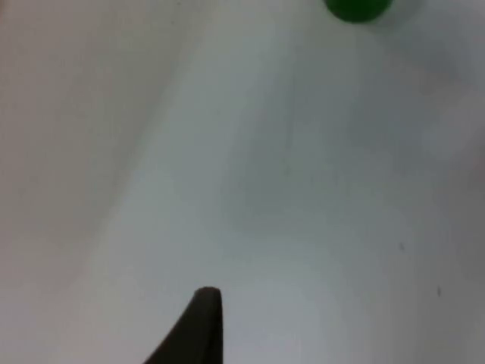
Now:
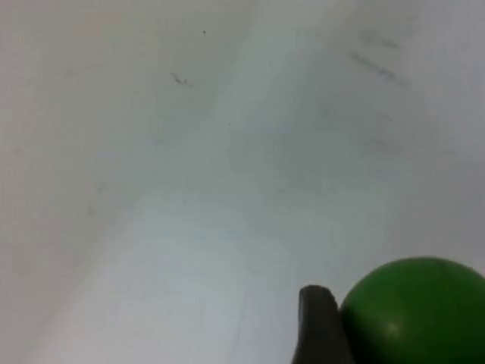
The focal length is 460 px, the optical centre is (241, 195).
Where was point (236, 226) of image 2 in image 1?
[285, 19]
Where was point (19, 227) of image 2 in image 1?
[129, 39]
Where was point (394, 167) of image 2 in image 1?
out of view
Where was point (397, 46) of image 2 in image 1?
out of view
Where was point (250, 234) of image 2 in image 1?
[296, 24]
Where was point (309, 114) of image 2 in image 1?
out of view
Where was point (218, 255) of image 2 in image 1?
[273, 44]
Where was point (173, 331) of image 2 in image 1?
[244, 107]
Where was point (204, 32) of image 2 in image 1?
out of view
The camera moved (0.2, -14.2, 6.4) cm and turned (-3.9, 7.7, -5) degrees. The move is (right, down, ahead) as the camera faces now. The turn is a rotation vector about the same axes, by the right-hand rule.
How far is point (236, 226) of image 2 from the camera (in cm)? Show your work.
Same point in image 1: (285, 19)
Lens distortion: small
With the camera's turn undone = (285, 19) rotated by (3.9, -7.7, 5) degrees = (240, -15)
Disparity in y = -15 - 226 = -241 px
Pixels from centre = -15 - 195 = -210 px
Depth = (focal length * move down - pixels from centre * move ahead) / disparity = (460 * (-14.2) - (-210) * 6.4) / (-241) = (-6532 - (-1344)) / (-241) = -5188 / (-241) = 21.5 cm
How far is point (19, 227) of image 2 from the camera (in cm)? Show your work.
Same point in image 1: (129, 39)
Lens distortion: small
With the camera's turn undone = (129, 39) rotated by (3.9, -7.7, 5) degrees = (74, -17)
Disparity in y = -17 - 227 = -244 px
Pixels from centre = -17 - 195 = -212 px
Depth = (focal length * move down - pixels from centre * move ahead) / disparity = (460 * (-14.2) - (-212) * 6.4) / (-244) = (-6532 - (-1356.8)) / (-244) = -5175.2 / (-244) = 21.2 cm
